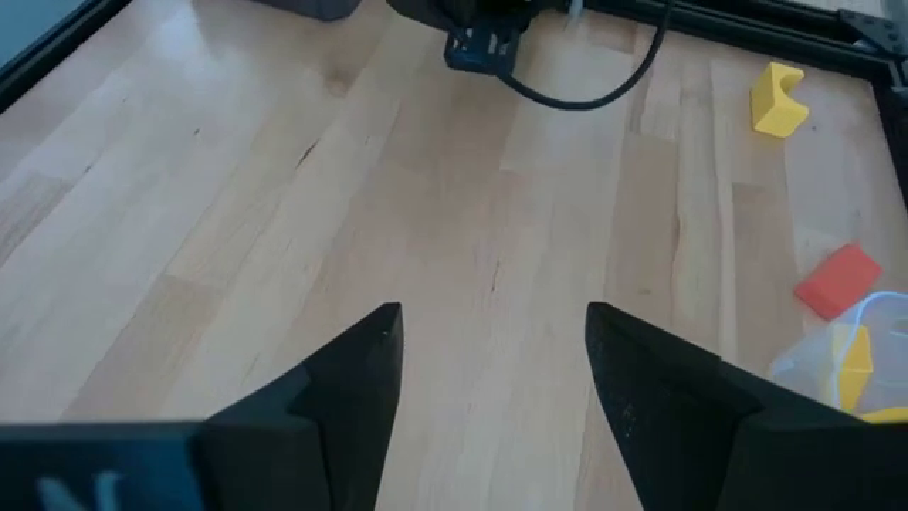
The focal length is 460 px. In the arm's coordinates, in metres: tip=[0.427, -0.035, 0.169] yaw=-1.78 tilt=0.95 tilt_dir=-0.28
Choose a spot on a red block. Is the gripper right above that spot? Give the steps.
Red block: at (840, 277)
Going straight down, the gripper lands at: (443, 459)
Gap right in the picture ~ 0.290 m
Gap up in the picture ~ 0.124 m
Picture right, in the arm's axes = (cos(yaw), sin(yaw)) = (cos(-1.78), sin(-1.78)) = (-0.208, -0.978)
Picture up, in the arm's axes = (-sin(yaw), cos(yaw)) = (0.978, -0.208)
Move = gap right * picture right + gap up * picture up = 0.290 * (-0.208, -0.978) + 0.124 * (0.978, -0.208) = (0.061, -0.309) m
New position = tip + move = (0.427, -0.035) + (0.061, -0.309) = (0.488, -0.344) m
Distance to move = sqrt(0.061**2 + (-0.309)**2) = 0.315 m
Lined up (within 0.02 m)? 0.315 >= 0.02, so no
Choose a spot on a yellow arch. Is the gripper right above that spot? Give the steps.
Yellow arch: at (779, 98)
Going straight down, the gripper lands at: (443, 459)
Gap right in the picture ~ 0.293 m
Gap up in the picture ~ 0.293 m
Picture right, in the arm's axes = (cos(yaw), sin(yaw)) = (cos(-1.78), sin(-1.78)) = (-0.208, -0.978)
Picture up, in the arm's axes = (-sin(yaw), cos(yaw)) = (0.978, -0.208)
Move = gap right * picture right + gap up * picture up = 0.293 * (-0.208, -0.978) + 0.293 * (0.978, -0.208) = (0.226, -0.347) m
New position = tip + move = (0.427, -0.035) + (0.226, -0.347) = (0.653, -0.382) m
Distance to move = sqrt(0.226**2 + (-0.347)**2) = 0.414 m
Lined up (within 0.02 m)? 0.414 >= 0.02, so no
